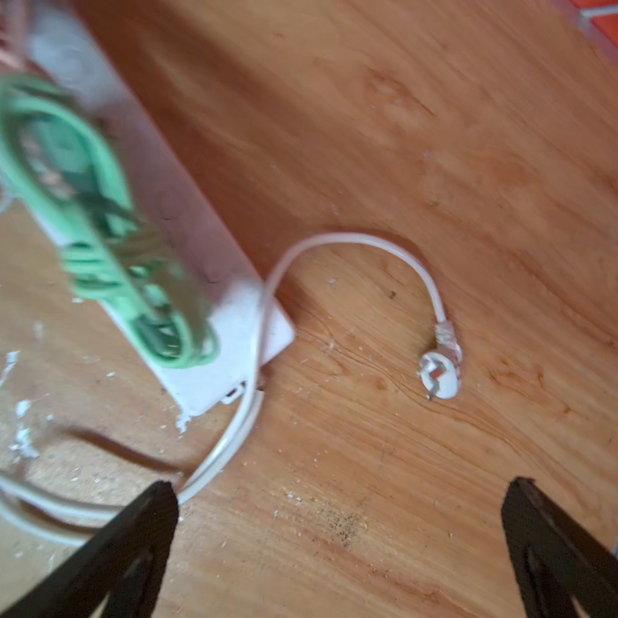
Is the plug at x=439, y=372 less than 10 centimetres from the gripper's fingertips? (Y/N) N
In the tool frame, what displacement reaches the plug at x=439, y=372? right by 7.2 centimetres; down by 6.3 centimetres; forward by 13.1 centimetres
